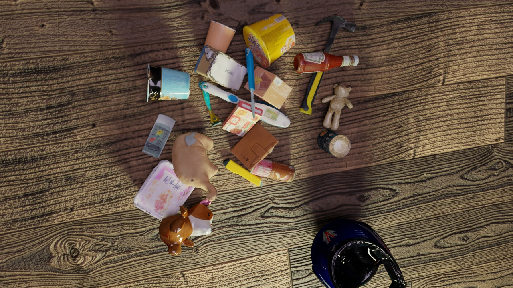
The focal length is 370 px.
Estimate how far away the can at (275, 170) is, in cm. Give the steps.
Edge pixels: (252, 167), (294, 176)
True size across the view ≈ 14.0 cm
Size in the image = √((294 − 252)² + (176 − 167)²) = 43 px
Depth = focal length × true size / size in the image = 370 × 14.0 / 43 = 120.5 cm
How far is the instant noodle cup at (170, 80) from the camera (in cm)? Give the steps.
Edge pixels: (147, 82), (189, 82)
True size across the view ≈ 12.4 cm
Size in the image = 189 − 147 = 42 px
Depth = focal length × true size / size in the image = 370 × 12.4 / 42 = 109.2 cm
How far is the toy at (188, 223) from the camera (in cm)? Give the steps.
Edge pixels: (162, 241), (211, 211)
True size across the view ≈ 18.1 cm
Size in the image = √((211 − 162)² + (241 − 211)²) = 57 px
Depth = focal length × true size / size in the image = 370 × 18.1 / 57 = 117.5 cm
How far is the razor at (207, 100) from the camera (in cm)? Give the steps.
Edge pixels: (201, 82), (214, 126)
True size across the view ≈ 14.3 cm
Size in the image = √((214 − 201)² + (126 − 82)²) = 46 px
Depth = focal length × true size / size in the image = 370 × 14.3 / 46 = 115.0 cm
